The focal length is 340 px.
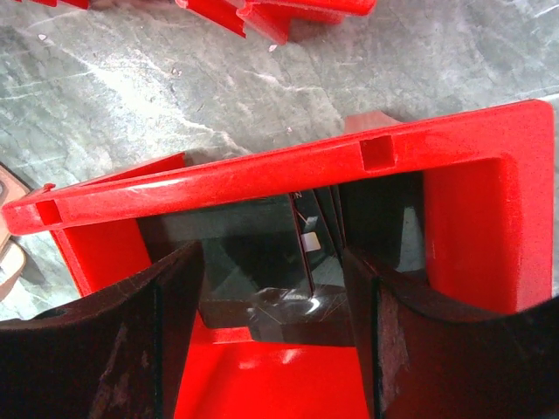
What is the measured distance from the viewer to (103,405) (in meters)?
0.066

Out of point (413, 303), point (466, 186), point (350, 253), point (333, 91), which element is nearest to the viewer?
point (413, 303)

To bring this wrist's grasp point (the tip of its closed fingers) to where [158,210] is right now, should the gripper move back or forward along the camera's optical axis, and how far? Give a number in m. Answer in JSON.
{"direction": "back", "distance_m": 0.058}

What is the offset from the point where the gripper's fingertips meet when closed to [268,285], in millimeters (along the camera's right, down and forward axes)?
(-6, 23, 25)

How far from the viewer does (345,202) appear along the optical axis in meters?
0.152

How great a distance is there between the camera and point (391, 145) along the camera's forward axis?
75 millimetres

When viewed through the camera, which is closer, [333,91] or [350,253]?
[350,253]

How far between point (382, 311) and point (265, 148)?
98mm

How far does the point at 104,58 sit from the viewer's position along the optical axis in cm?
15.8

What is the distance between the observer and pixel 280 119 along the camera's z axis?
0.153 metres

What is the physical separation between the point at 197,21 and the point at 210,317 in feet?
0.479

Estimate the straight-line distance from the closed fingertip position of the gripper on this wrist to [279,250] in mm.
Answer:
17

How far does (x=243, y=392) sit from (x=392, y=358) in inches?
4.69

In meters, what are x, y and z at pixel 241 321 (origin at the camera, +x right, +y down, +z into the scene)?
(-0.024, 0.062, 0.185)

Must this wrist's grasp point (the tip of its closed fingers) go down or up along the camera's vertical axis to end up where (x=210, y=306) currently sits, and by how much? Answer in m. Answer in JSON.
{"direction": "down", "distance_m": 0.037}

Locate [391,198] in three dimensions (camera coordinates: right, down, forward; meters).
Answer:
(0.046, -0.004, 0.148)

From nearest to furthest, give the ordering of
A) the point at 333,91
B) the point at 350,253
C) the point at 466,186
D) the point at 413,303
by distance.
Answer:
the point at 413,303
the point at 466,186
the point at 350,253
the point at 333,91

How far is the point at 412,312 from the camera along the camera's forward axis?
0.067m

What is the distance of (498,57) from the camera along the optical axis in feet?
0.433

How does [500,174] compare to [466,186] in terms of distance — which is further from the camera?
[466,186]

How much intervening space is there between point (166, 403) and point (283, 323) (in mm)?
94

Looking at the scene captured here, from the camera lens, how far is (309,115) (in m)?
0.151

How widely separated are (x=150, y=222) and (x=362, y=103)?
11.3 centimetres

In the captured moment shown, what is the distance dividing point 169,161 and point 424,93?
112mm

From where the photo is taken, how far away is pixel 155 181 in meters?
0.088

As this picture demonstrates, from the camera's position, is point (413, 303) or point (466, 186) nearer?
point (413, 303)

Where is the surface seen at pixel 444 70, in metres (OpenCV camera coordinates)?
(0.063, -0.055, 0.137)
